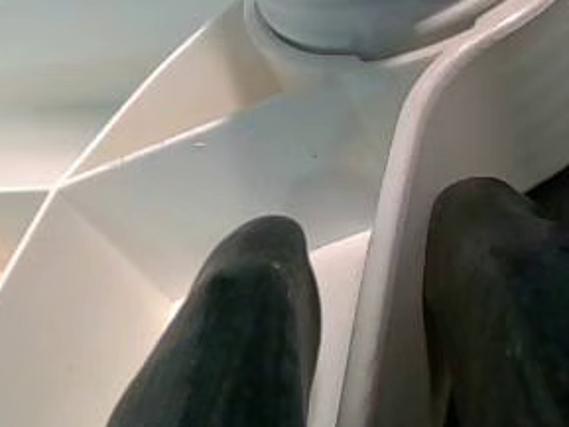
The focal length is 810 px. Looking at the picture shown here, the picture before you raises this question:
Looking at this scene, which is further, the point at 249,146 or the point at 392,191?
the point at 249,146

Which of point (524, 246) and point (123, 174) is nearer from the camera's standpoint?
point (524, 246)

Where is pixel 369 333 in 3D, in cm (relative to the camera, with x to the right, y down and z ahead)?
(0.9, 1.2, 8.5)

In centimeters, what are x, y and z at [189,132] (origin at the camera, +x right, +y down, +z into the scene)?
(-1.6, -1.4, 13.7)

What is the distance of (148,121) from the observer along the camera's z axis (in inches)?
5.87

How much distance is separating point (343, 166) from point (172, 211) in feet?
0.107

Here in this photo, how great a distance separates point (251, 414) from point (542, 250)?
0.101 ft

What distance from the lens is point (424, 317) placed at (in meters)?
0.092

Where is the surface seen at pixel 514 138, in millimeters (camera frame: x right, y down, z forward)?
(34, -11, 118)

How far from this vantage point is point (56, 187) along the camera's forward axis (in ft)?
0.469

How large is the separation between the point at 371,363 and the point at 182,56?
87 millimetres

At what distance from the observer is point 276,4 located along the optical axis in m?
0.119

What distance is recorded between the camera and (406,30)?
0.110 meters

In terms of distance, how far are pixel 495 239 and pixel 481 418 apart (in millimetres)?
17

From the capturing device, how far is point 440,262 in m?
0.086

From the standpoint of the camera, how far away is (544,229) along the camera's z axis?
3.09 inches

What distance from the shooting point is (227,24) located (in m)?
0.149

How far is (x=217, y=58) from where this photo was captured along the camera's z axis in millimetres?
153

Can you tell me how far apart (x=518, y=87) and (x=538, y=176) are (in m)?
0.021

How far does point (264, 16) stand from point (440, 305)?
6.4cm
